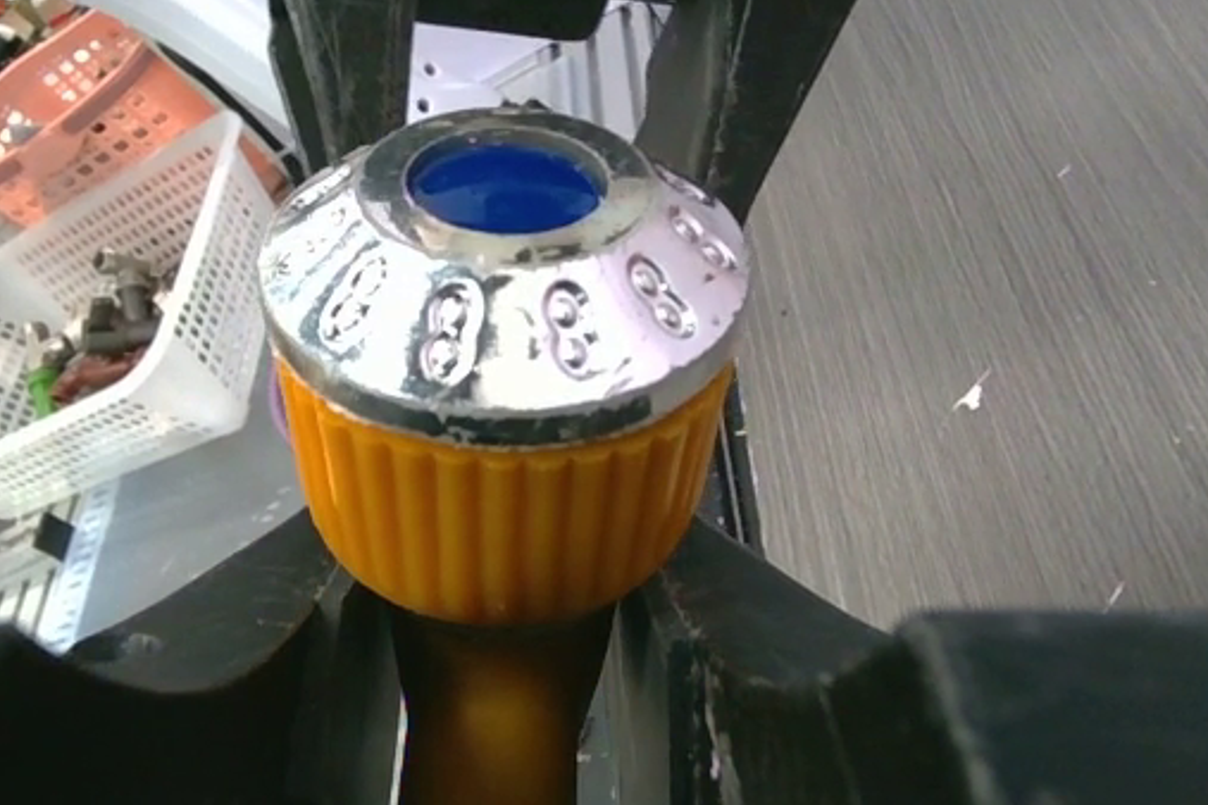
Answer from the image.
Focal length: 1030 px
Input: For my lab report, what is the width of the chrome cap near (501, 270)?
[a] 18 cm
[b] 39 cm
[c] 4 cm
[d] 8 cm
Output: [c] 4 cm
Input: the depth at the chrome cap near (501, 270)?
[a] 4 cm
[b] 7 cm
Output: [b] 7 cm
